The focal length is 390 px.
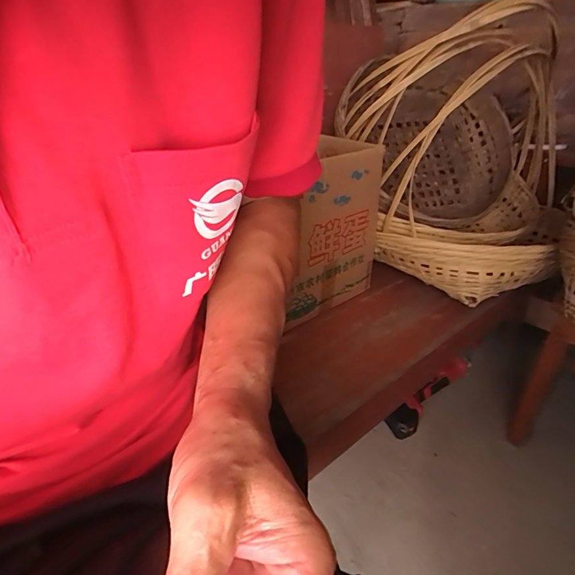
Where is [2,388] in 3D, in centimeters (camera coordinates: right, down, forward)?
(-17.2, 6.1, 24.4)

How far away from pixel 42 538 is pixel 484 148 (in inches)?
49.33

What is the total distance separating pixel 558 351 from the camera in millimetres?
820

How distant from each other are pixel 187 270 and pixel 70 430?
14.9 cm

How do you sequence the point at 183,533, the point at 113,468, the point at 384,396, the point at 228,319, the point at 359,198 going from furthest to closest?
1. the point at 359,198
2. the point at 384,396
3. the point at 113,468
4. the point at 228,319
5. the point at 183,533

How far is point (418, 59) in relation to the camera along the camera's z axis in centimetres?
76.0

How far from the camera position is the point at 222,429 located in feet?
0.615

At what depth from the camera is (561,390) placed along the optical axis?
3.167ft

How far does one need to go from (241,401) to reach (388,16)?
152.2 cm

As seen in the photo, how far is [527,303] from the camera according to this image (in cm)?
125.3

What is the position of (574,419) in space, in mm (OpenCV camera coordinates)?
(701, 323, 921)

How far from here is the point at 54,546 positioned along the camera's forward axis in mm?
243

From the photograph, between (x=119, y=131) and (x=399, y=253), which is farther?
(x=399, y=253)

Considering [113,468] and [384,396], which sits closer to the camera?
[113,468]

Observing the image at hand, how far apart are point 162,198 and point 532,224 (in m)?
1.069

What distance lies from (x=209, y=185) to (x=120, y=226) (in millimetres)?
54

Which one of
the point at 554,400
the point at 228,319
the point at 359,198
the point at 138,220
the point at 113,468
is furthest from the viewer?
the point at 554,400

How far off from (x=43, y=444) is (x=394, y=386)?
538 millimetres

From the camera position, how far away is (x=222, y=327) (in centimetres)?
27.6

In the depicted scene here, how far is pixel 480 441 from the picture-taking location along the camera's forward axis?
3.264 ft

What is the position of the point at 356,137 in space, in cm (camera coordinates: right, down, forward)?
(15.6, -33.6, 89.2)

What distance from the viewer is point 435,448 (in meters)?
0.978

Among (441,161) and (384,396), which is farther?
(441,161)
